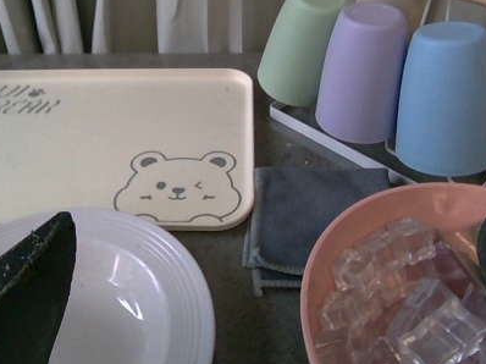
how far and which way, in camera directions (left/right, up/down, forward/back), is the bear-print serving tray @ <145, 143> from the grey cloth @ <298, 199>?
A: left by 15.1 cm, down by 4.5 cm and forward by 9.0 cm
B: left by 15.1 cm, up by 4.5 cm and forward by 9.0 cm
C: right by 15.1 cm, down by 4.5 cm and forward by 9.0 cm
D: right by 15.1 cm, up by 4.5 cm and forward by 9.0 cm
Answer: B: left by 15.1 cm, up by 4.5 cm and forward by 9.0 cm
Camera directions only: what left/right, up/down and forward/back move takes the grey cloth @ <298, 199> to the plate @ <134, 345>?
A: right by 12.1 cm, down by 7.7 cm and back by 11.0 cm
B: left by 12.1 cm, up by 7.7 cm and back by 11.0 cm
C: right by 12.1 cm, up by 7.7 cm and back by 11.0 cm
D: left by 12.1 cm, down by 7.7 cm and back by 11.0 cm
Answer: D: left by 12.1 cm, down by 7.7 cm and back by 11.0 cm
